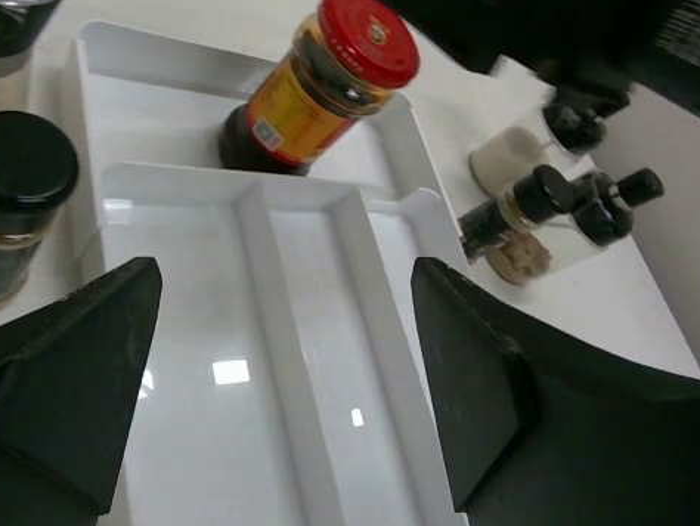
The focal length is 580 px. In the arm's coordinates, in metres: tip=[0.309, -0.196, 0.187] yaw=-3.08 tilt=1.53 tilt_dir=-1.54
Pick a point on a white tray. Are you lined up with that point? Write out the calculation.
White tray: pixel (285, 438)
Going straight down, the gripper lands at: (88, 427)
Gap right in the image ≈ 0.105 m
Gap up in the image ≈ 0.011 m
Image right, in the arm's axes = (cos(yaw), sin(yaw)) = (cos(-3.08), sin(-3.08)) = (-0.998, -0.062)
Image up, in the arm's axes = (-sin(yaw), cos(yaw)) = (0.062, -0.998)
Move = gap right * image right + gap up * image up = 0.105 * (-0.998, -0.062) + 0.011 * (0.062, -0.998) = (-0.104, -0.017) m
New position = tip + move = (0.309, -0.196) + (-0.104, -0.017) = (0.205, -0.213) m
Length of the move = sqrt((-0.104)^2 + (-0.017)^2) = 0.105 m
Lined up (within 0.02 m)? 0.105 >= 0.02, so no
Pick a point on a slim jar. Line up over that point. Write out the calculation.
Slim jar: pixel (12, 160)
Going straight down, the gripper lands at: (88, 427)
Gap right in the image ≈ -0.069 m
Gap up in the image ≈ 0.054 m
Image right, in the arm's axes = (cos(yaw), sin(yaw)) = (cos(-3.08), sin(-3.08)) = (-0.998, -0.062)
Image up, in the arm's axes = (-sin(yaw), cos(yaw)) = (0.062, -0.998)
Move = gap right * image right + gap up * image up = -0.069 * (-0.998, -0.062) + 0.054 * (0.062, -0.998) = (0.072, -0.050) m
New position = tip + move = (0.309, -0.196) + (0.072, -0.050) = (0.381, -0.246) m
Length of the move = sqrt(0.072^2 + (-0.050)^2) = 0.088 m
Lined up before the move (within 0.02 m)? 0.088 >= 0.02, so no
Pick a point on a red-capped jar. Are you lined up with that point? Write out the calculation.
Red-capped jar: pixel (353, 53)
Going straight down, the gripper lands at: (88, 427)
Gap right in the image ≈ 0.058 m
Gap up in the image ≈ 0.161 m
Image right, in the arm's axes = (cos(yaw), sin(yaw)) = (cos(-3.08), sin(-3.08)) = (-0.998, -0.062)
Image up, in the arm's axes = (-sin(yaw), cos(yaw)) = (0.062, -0.998)
Move = gap right * image right + gap up * image up = 0.058 * (-0.998, -0.062) + 0.161 * (0.062, -0.998) = (-0.048, -0.164) m
New position = tip + move = (0.309, -0.196) + (-0.048, -0.164) = (0.261, -0.360) m
Length of the move = sqrt((-0.048)^2 + (-0.164)^2) = 0.171 m
Lined up (within 0.02 m)? 0.171 >= 0.02, so no
